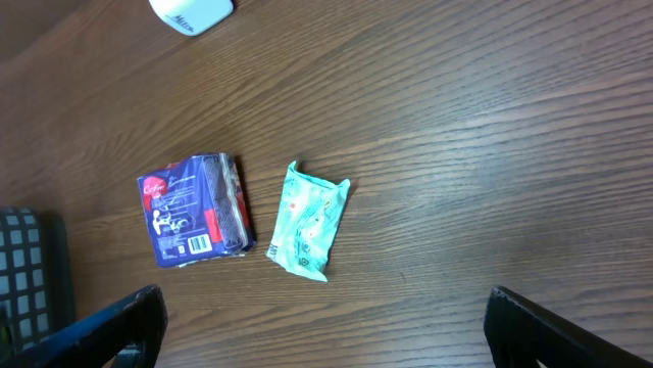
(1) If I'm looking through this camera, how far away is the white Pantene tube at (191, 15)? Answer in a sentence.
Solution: The depth of the white Pantene tube at (191, 15) is 41.9 centimeters.
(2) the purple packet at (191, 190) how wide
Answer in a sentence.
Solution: To fit around the purple packet at (191, 190), the fingers should spread 13.0 centimeters.
